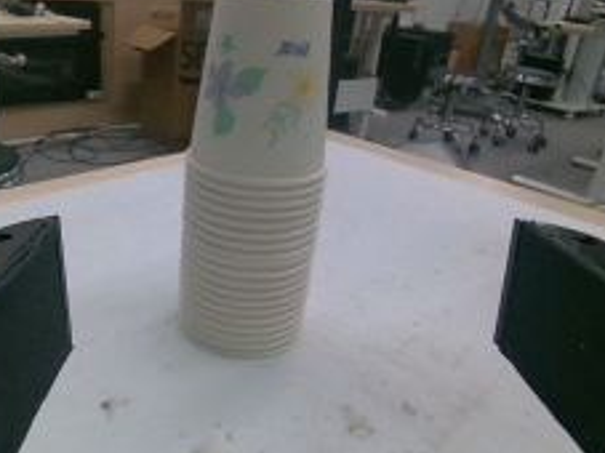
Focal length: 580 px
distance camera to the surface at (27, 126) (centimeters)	258.3
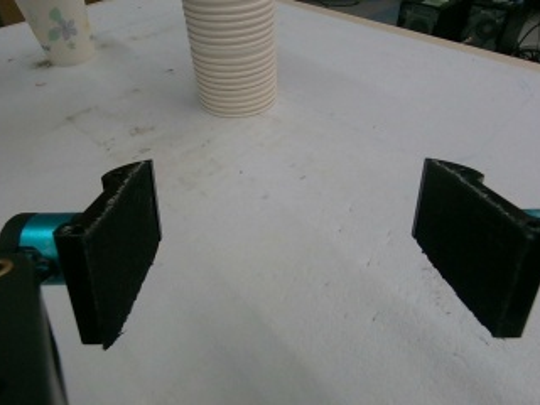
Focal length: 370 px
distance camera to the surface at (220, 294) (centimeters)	19.3
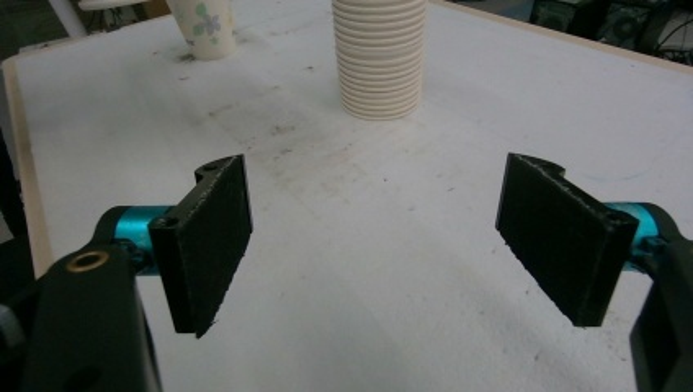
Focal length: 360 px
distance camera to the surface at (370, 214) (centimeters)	22.6
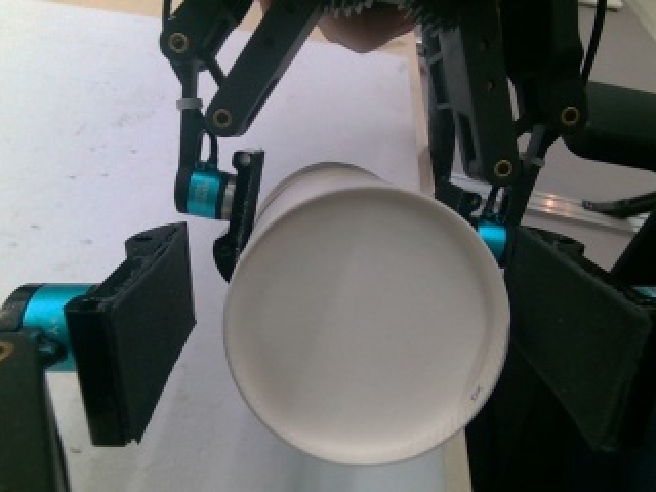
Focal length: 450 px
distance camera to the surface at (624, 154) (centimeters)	31.5
